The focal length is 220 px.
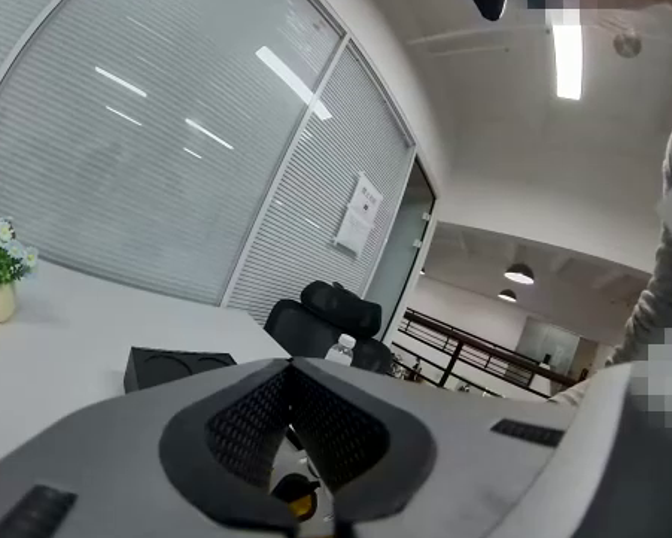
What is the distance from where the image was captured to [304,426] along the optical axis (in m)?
0.096

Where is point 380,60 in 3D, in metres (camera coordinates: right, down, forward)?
(0.395, -1.454, 1.238)

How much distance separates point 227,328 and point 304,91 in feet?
3.741

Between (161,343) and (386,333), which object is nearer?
(161,343)

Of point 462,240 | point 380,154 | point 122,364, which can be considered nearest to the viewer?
point 122,364

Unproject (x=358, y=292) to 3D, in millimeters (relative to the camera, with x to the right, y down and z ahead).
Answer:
(174, 184, 1765)

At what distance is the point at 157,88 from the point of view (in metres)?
0.467

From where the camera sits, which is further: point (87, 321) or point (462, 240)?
point (462, 240)

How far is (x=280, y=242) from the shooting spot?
1075 mm

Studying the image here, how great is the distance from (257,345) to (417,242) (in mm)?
2234

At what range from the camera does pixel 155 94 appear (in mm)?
472

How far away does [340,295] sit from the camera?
0.994m

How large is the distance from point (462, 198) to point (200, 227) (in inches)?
110.38

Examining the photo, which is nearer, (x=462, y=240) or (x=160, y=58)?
(x=160, y=58)

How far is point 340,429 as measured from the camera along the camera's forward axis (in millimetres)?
76

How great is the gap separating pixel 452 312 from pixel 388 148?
4.242m

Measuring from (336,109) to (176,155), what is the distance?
0.902m

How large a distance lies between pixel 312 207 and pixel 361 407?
1.167 meters

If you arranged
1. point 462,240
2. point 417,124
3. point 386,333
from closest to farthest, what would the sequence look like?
point 417,124 < point 386,333 < point 462,240

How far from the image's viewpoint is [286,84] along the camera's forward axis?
32.59 inches

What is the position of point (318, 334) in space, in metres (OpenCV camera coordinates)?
(-0.069, 0.275, 0.932)

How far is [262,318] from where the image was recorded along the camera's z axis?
1122 millimetres

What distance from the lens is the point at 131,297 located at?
1.746 ft
